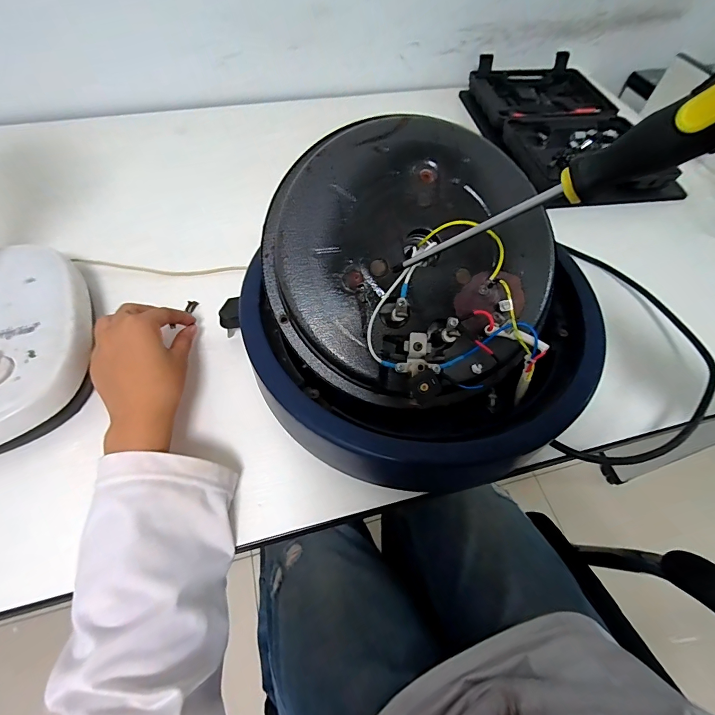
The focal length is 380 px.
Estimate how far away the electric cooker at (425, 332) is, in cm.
31.5
